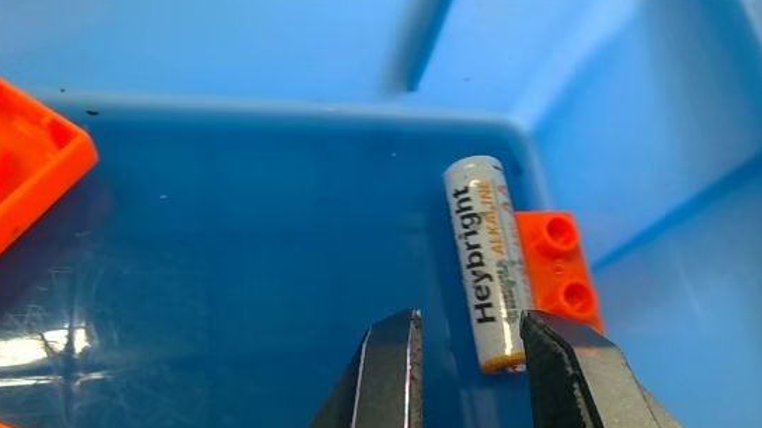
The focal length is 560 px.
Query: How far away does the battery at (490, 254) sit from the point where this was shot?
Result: 127 mm
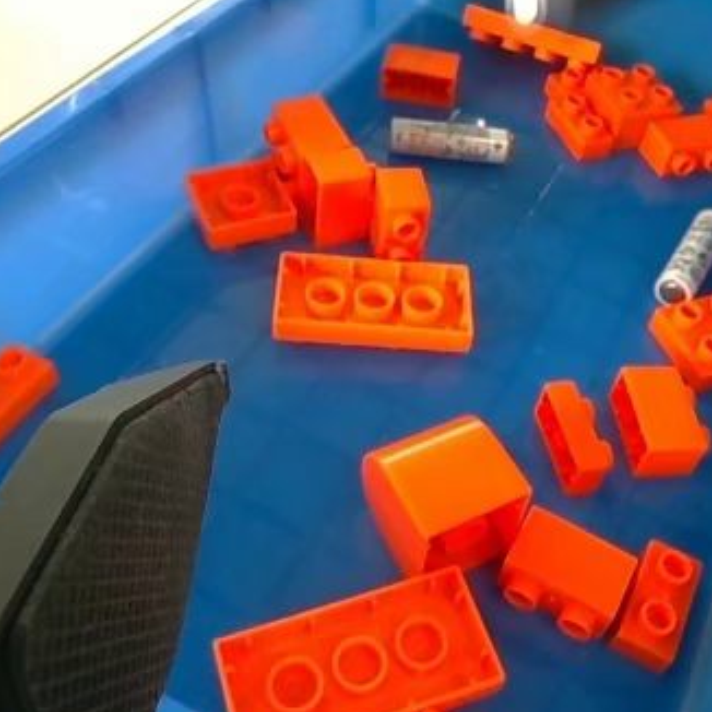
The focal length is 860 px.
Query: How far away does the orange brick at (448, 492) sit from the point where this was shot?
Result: 202 mm
